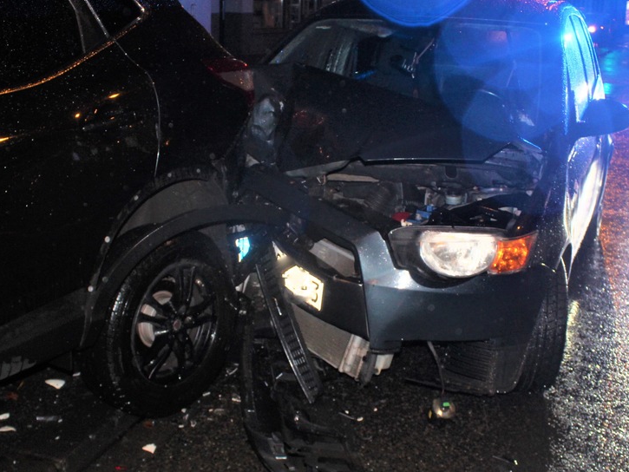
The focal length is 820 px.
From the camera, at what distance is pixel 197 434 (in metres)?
3.66

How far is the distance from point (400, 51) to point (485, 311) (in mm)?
2308

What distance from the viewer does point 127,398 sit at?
11.6 feet

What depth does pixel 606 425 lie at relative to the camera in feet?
12.9

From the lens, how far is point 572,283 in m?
5.97

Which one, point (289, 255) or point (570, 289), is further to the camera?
point (570, 289)

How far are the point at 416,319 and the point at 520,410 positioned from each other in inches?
38.4

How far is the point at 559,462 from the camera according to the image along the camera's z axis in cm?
357

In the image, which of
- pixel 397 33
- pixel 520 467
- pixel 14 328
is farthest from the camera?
pixel 397 33

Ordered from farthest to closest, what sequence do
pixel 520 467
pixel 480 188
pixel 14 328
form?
pixel 480 188 → pixel 520 467 → pixel 14 328

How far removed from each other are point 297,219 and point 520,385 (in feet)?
4.39

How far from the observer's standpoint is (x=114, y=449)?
3.51 m

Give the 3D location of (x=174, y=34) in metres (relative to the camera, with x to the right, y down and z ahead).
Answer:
(-0.62, -0.89, 3.65)

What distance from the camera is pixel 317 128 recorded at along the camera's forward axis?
13.2 feet

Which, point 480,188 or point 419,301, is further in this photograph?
point 480,188

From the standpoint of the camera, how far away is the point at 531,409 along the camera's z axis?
403 centimetres

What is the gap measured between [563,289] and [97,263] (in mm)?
2140

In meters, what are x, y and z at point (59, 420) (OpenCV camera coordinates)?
(-1.15, 0.83, 3.70)

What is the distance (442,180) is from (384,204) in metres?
0.39

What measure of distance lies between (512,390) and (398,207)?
1.03 metres

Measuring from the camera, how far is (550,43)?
479 cm

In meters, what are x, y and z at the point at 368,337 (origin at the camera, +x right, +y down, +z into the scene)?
(0.23, 0.43, 3.45)

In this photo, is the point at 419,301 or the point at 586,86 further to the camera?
the point at 586,86
